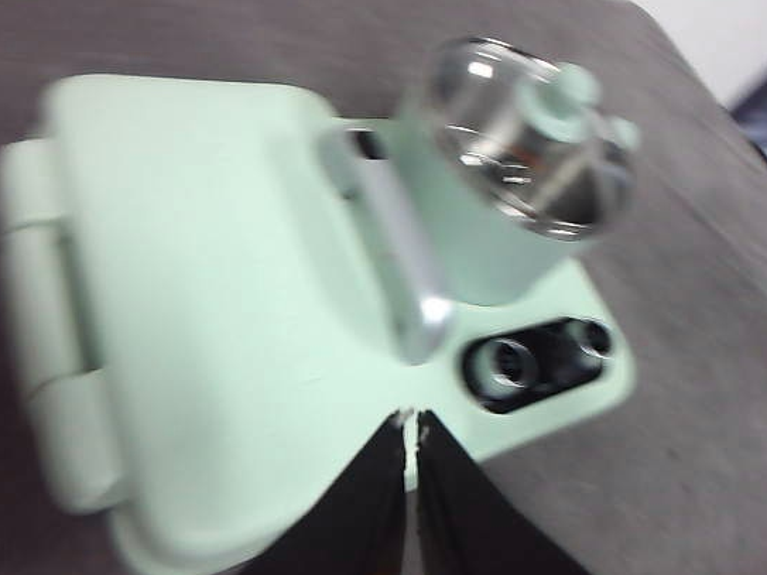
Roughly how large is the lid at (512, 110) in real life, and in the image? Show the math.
Physical size ≈ 15.0 cm
Edge pixels: (447, 45), (615, 213)
Size in the image = √((615 − 447)² + (213 − 45)²) = 238 px
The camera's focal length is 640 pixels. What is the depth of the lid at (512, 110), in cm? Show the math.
Depth = focal length × physical size ÷ size in the image = 640 × 15.0 ÷ 238 = 40.3 cm
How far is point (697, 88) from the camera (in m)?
0.966
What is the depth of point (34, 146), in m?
0.316
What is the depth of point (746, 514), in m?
0.521
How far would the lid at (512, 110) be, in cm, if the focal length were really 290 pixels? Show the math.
Depth = focal length × physical size ÷ size in the image = 290 × 15.0 ÷ 238 = 18.3 cm
